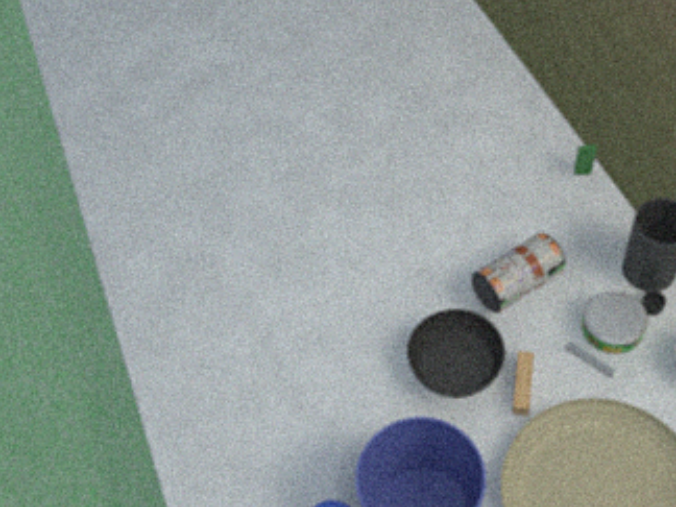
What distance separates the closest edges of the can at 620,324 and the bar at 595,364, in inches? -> 0.6
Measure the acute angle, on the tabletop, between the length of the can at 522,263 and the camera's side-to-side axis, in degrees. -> 33
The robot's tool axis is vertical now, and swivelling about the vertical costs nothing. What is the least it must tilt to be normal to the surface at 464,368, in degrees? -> 0
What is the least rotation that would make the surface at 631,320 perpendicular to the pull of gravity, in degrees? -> 1
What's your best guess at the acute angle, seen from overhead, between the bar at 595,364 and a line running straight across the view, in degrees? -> 42
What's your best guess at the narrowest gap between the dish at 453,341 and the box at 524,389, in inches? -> 0.7
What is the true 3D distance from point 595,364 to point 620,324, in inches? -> 2.5
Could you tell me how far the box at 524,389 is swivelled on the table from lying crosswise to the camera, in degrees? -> 79
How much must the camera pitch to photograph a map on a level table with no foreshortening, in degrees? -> 36
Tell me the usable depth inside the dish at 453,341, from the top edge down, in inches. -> 1.3
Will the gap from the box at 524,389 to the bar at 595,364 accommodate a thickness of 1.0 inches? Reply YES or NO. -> YES
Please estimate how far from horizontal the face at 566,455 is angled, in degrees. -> 0
